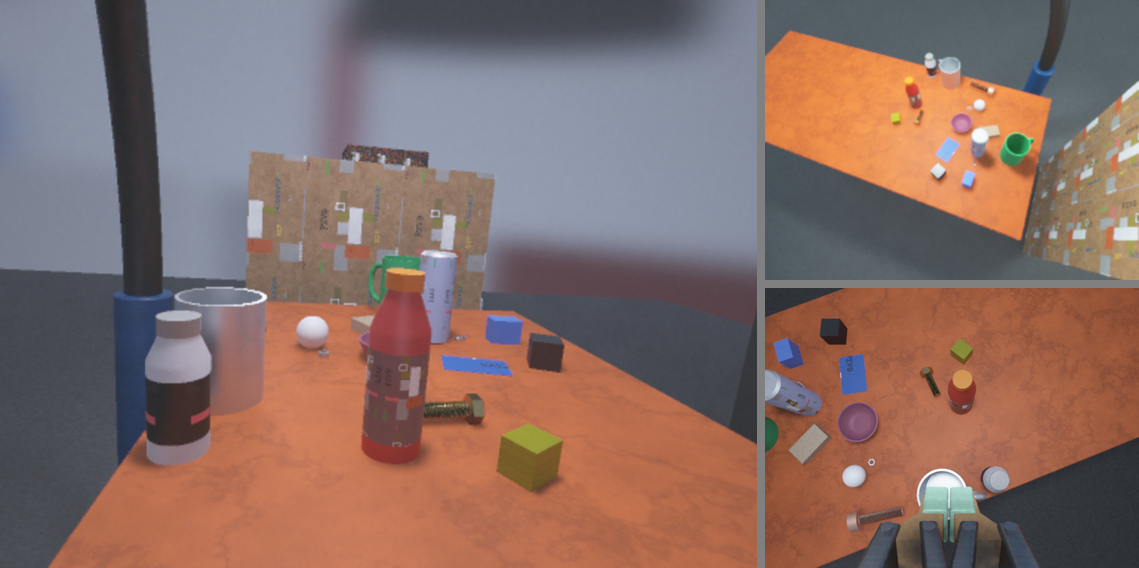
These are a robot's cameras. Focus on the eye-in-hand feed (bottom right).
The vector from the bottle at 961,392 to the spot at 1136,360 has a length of 41.2 centimetres.
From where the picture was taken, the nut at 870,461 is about 51.0 centimetres away.
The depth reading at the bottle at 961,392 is 40.2 centimetres.
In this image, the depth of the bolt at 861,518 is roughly 47.0 centimetres.
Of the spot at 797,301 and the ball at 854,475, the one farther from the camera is the spot at 797,301.
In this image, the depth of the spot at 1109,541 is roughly 117.0 centimetres.
